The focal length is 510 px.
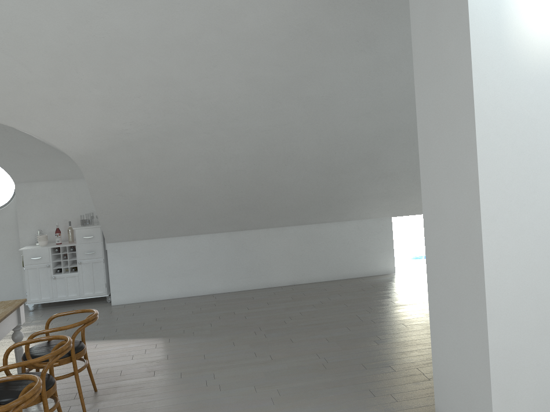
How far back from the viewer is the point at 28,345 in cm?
395

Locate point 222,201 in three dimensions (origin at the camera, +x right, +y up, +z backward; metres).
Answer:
(-0.71, 0.07, -7.01)

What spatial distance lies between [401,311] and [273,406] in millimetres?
2687

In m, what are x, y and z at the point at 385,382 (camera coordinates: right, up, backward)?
(0.90, -1.44, -4.25)

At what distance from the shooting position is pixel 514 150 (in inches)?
114

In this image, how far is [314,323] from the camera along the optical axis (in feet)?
19.6

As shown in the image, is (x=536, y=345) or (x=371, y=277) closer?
(x=536, y=345)

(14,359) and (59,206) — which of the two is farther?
(59,206)

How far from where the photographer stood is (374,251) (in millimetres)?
8194

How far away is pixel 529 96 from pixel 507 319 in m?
1.27

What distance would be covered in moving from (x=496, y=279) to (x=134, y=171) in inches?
175

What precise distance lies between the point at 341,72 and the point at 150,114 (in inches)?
80.8

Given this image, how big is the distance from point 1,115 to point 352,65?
11.7 ft

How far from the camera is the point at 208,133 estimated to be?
19.0 ft

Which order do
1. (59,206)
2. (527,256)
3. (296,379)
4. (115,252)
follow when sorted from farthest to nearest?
(59,206) > (115,252) > (296,379) > (527,256)

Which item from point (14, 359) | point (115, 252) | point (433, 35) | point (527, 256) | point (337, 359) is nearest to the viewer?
point (527, 256)

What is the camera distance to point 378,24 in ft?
16.0

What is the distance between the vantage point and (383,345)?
5108 mm

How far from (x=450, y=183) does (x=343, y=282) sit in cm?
490

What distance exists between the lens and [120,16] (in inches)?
171

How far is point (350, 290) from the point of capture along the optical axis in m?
7.39

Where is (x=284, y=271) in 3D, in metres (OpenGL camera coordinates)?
(0.14, -1.00, -7.94)

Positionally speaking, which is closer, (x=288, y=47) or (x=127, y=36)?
(x=127, y=36)
